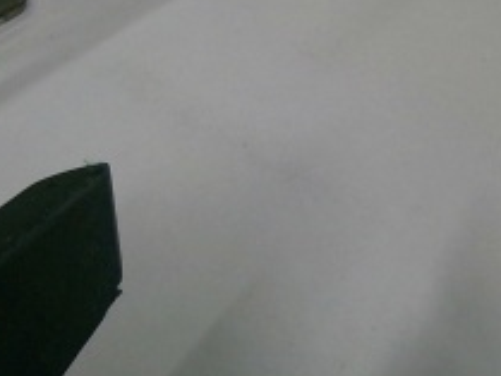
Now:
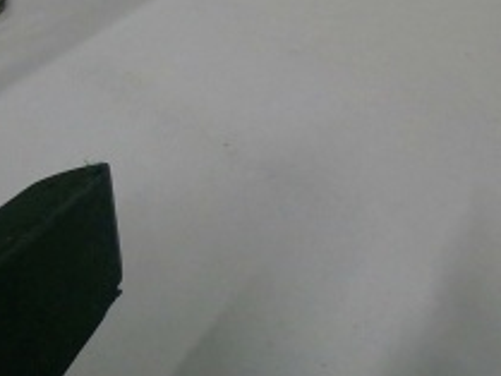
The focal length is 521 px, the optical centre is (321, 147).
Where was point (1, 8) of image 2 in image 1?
[22, 8]
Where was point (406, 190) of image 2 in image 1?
[422, 193]
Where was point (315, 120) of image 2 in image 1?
[331, 123]
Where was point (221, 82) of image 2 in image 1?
[238, 83]
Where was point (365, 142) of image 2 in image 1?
[381, 145]
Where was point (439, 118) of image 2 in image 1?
[455, 122]
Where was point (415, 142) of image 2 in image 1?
[431, 146]
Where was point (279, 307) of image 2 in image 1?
[296, 308]
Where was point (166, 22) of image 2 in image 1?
[184, 23]
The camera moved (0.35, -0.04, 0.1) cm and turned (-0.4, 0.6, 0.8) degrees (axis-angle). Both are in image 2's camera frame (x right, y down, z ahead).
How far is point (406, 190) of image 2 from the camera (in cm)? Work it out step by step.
Match in image 1: (422, 193)
Lens distortion: small
Without the rotation = (422, 193) rotated by (0.4, -0.6, -0.8) degrees = (417, 188)
Parallax in x = 417 - 406 = 11 px
Pixels from centre = 417 - 321 = 96 px
Depth = (focal length * move right - pixels from centre * move ahead) / parallax = (521 * 0.35 - 96 * 0.1) / 11 = (182.35 - 9.6) / 11 = 172.75 / 11 = 15.7 cm
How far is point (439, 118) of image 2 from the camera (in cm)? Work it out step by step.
Match in image 1: (455, 122)
Lens distortion: small
Without the rotation = (455, 122) rotated by (0.4, -0.6, -0.8) degrees = (449, 117)
Parallax in x = 449 - 439 = 10 px
Pixels from centre = 449 - 321 = 128 px
Depth = (focal length * move right - pixels from centre * move ahead) / parallax = (521 * 0.35 - 128 * 0.1) / 10 = (182.35 - 12.8) / 10 = 169.55 / 10 = 17.0 cm
